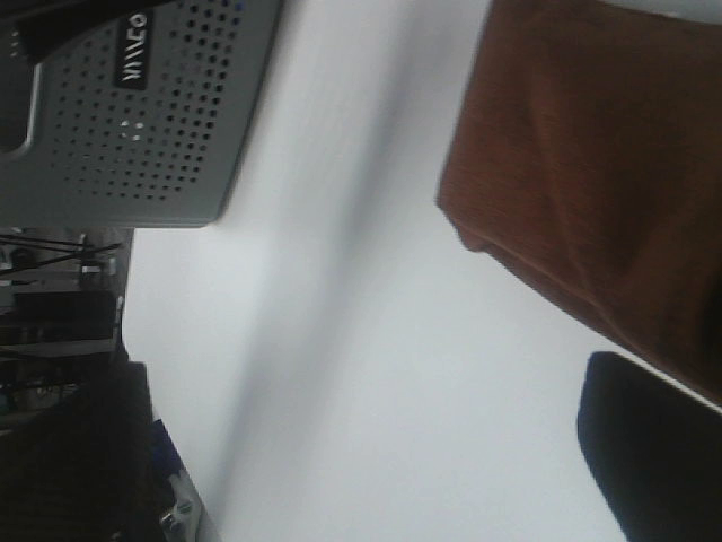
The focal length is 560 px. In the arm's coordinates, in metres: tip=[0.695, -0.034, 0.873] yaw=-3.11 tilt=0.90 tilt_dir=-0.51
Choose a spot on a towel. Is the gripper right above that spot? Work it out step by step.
Towel: pixel (598, 191)
Spot straight below the gripper: (618, 347)
Gap right in the picture ≈ 0.018 m (measured in the arm's xy plane; from this camera angle, the point appears left of the landing spot)
Gap up in the picture ≈ 0.051 m
Picture right, in the arm's axes = (cos(yaw), sin(yaw)) = (cos(-3.11), sin(-3.11)) = (-1.000, -0.032)
Picture up, in the arm's axes = (-sin(yaw), cos(yaw)) = (0.032, -1.000)
Move = gap right * picture right + gap up * picture up = 0.018 * (-1.000, -0.032) + 0.051 * (0.032, -1.000) = (-0.016, -0.052) m
Target = tip + move = (0.695, -0.034) + (-0.016, -0.052) = (0.679, -0.086) m
Length of the move = sqrt((-0.016)^2 + (-0.052)^2) = 0.054 m
Lined up (within 0.02 m)? 0.054 >= 0.02, so no
